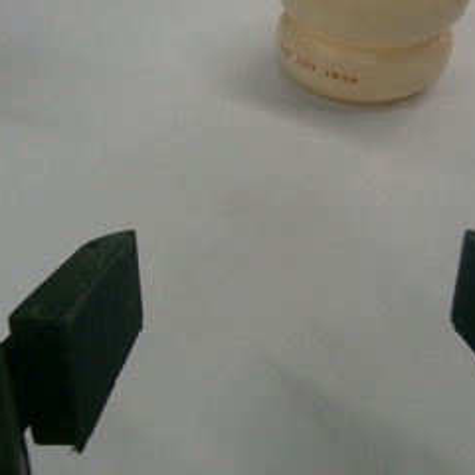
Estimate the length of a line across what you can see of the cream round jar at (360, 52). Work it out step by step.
True size ≈ 9.3 cm
Endpoints: (280, 52), (450, 52)
Apparent size = 450 - 280 = 170 px
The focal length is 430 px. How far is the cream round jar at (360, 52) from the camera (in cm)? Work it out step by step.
Depth = focal length * true size / apparent size = 430 * 9.3 / 170 = 23.5 cm
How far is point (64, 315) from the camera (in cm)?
6.5
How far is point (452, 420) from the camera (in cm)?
14.3
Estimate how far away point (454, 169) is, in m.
0.214
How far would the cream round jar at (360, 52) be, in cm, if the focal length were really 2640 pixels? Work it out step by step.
Depth = focal length * true size / apparent size = 2640 * 9.3 / 170 = 144.4 cm
